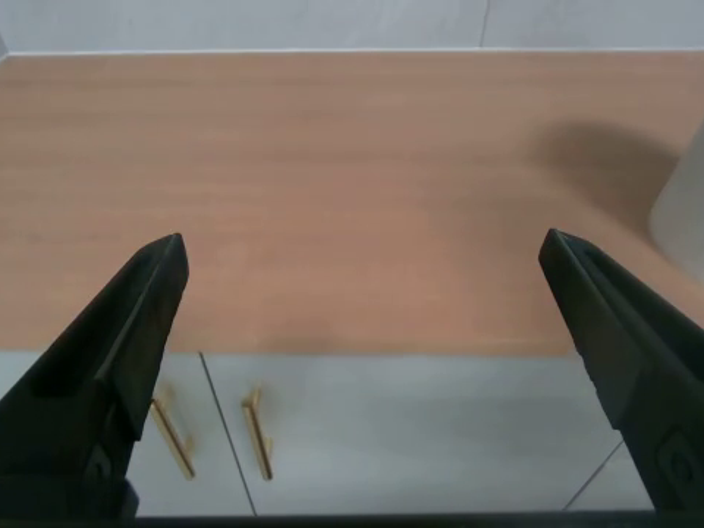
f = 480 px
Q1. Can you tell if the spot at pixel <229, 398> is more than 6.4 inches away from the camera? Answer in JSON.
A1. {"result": true}

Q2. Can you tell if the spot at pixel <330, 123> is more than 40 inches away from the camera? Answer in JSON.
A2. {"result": false}

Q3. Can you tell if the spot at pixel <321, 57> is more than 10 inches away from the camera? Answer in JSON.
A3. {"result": true}

